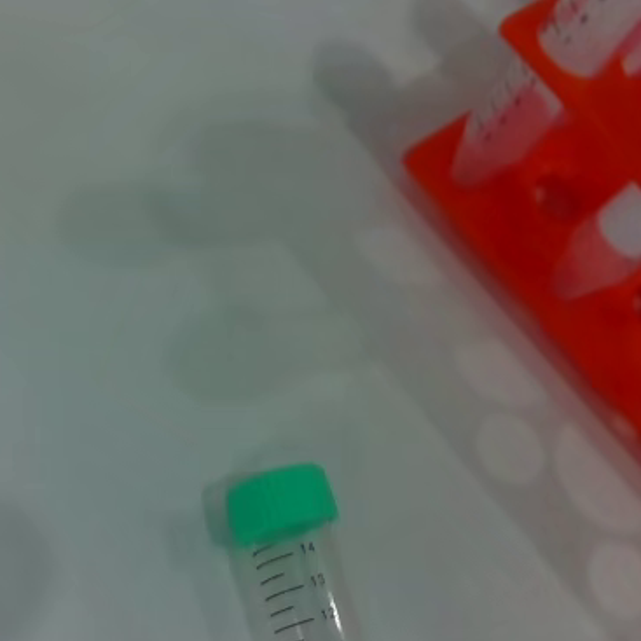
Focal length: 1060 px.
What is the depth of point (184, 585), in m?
0.20
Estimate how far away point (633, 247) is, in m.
0.22
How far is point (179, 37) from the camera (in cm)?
25.7
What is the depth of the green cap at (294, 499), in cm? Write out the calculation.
Real size ≈ 2.0 cm
Edges: (229, 516), (330, 491)
Size in pixels = sqrt((330 - 229)^2 + (516 - 491)^2) = 104 px
Depth = focal length * real size / size in pixels = 1060 * 2.0 / 104 = 20.4 cm
